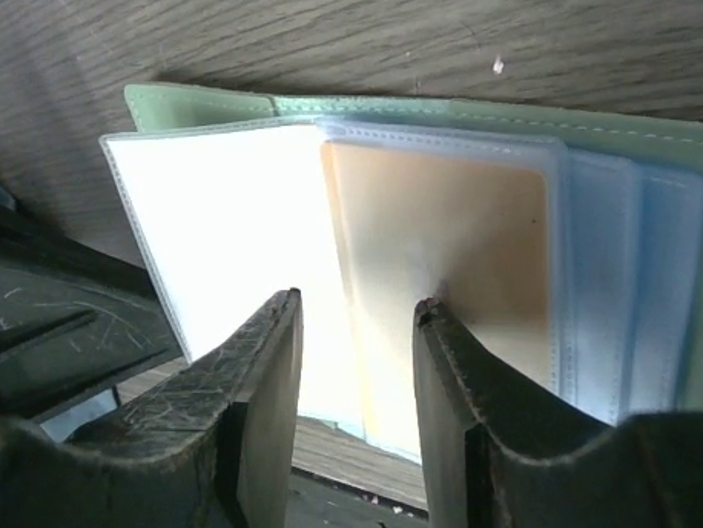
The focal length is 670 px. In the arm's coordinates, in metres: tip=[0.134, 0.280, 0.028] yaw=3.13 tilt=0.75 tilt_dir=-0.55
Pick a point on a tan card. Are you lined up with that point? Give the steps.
Tan card: at (447, 246)
Where the gripper would land if lowered straight down: (393, 285)
Error right in the image ~ 0.014 m
Error up in the image ~ 0.015 m
Image right, in the arm's axes = (cos(yaw), sin(yaw)) = (cos(3.13), sin(3.13)) = (-1.000, 0.012)
Image up, in the arm's axes = (-sin(yaw), cos(yaw)) = (-0.012, -1.000)
Move = error right * image right + error up * image up = 0.014 * (-1.000, 0.012) + 0.015 * (-0.012, -1.000) = (-0.014, -0.015) m
Goal = tip + move = (0.134, 0.280) + (-0.014, -0.015) = (0.120, 0.265) m
Length of the move = sqrt((-0.014)**2 + (-0.015)**2) = 0.021 m
Lined up (within 0.02 m)? 0.021 >= 0.02, so no
